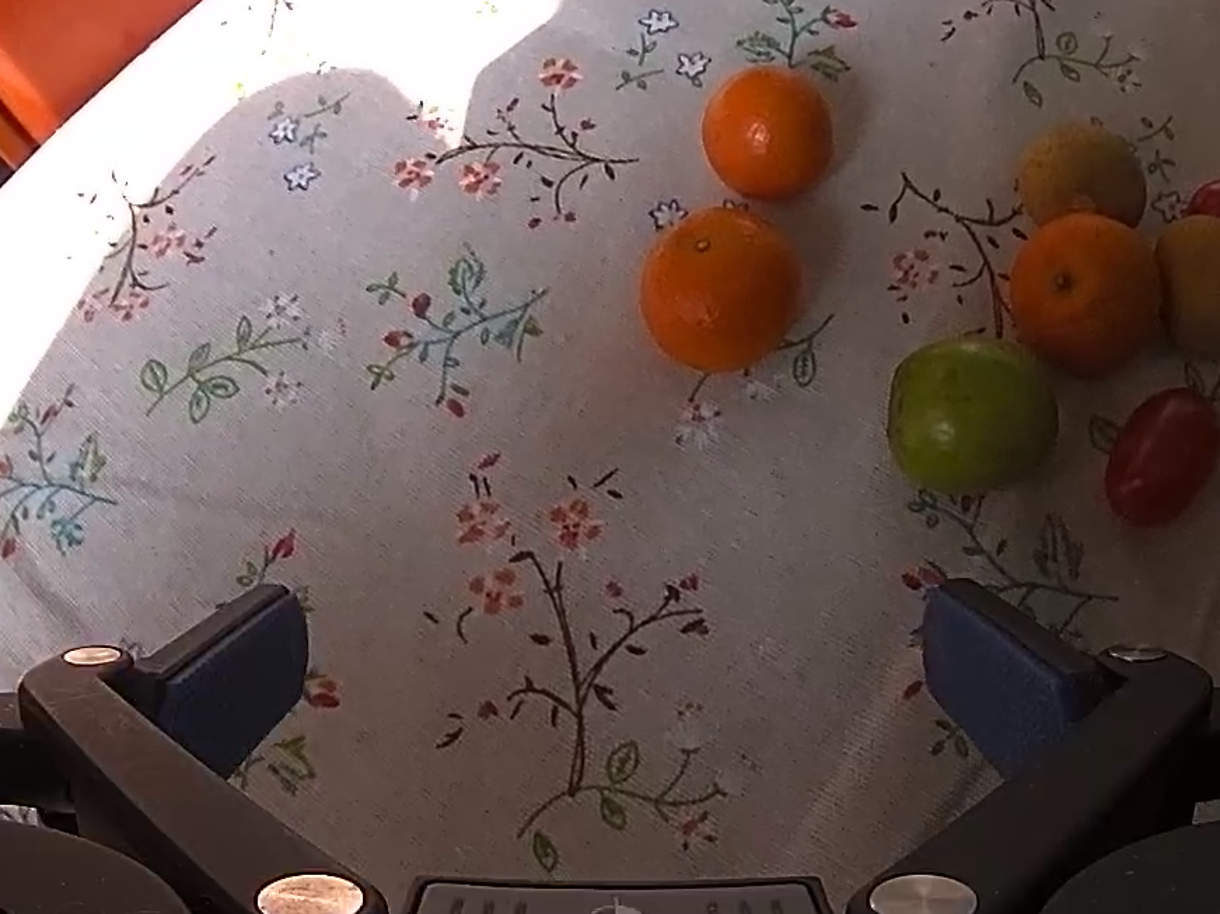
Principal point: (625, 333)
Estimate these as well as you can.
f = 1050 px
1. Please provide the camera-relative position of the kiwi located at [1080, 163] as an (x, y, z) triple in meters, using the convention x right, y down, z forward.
(0.097, -0.038, 0.203)
